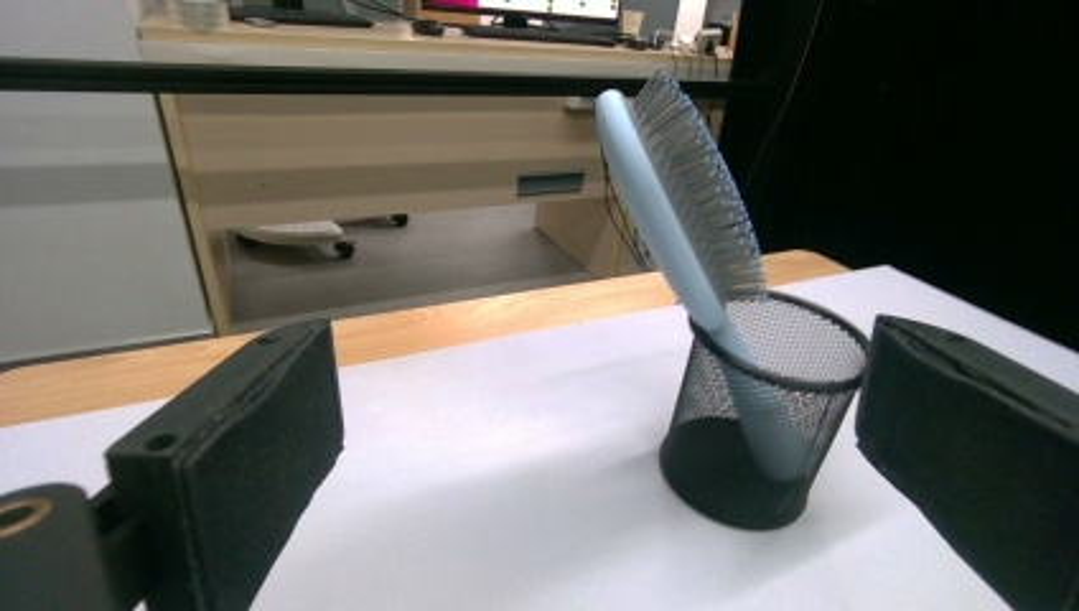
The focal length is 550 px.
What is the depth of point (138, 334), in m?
1.28
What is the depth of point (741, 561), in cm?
26.8
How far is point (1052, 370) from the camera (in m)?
0.45
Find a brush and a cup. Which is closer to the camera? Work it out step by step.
Brush: pixel (673, 179), depth ~ 21.6 cm
Cup: pixel (802, 393), depth ~ 23.8 cm
Comparison: 21.6 < 23.8
Closer to the camera: brush
